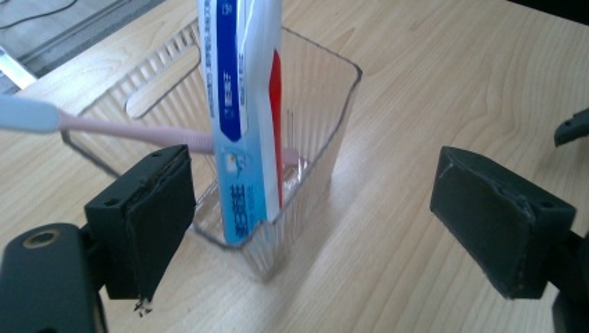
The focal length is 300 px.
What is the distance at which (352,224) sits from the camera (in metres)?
0.220

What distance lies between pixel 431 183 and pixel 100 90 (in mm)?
314

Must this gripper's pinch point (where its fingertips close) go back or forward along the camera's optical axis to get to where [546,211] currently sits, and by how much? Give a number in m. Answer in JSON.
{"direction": "back", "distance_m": 0.047}

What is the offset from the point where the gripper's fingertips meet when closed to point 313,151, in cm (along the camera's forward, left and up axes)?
(13.6, -0.5, 1.4)

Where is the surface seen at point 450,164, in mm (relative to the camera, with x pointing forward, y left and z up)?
(91, -47, 1)

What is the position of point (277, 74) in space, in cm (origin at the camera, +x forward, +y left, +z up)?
(15.4, 0.9, 4.7)

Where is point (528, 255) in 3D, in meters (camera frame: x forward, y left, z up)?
(0.068, -0.053, -0.020)

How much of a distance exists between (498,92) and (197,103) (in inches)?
10.72

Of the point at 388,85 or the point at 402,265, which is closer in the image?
the point at 402,265

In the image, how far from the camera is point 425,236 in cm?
21.4

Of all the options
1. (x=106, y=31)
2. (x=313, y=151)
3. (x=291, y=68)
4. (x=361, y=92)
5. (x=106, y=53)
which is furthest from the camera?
(x=106, y=31)

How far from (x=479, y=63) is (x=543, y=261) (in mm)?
298

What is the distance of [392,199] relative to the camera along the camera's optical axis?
0.229 m

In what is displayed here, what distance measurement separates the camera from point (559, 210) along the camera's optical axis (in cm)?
6.5

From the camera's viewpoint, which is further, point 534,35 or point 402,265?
point 534,35

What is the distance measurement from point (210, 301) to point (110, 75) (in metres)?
0.248

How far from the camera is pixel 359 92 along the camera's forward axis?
0.937 ft

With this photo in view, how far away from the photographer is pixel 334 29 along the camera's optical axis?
0.334 meters

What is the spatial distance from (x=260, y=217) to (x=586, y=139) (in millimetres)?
287

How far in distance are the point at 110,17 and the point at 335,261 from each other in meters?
1.587

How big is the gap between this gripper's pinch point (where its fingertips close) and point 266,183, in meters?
0.055

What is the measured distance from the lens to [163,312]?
7.54 inches

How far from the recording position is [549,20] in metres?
0.338

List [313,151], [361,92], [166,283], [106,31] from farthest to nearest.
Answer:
[106,31] → [361,92] → [313,151] → [166,283]

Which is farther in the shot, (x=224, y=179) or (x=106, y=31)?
(x=106, y=31)

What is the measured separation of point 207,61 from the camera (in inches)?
5.61

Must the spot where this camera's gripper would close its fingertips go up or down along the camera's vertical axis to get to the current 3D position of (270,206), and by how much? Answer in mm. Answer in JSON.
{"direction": "down", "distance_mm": 19}
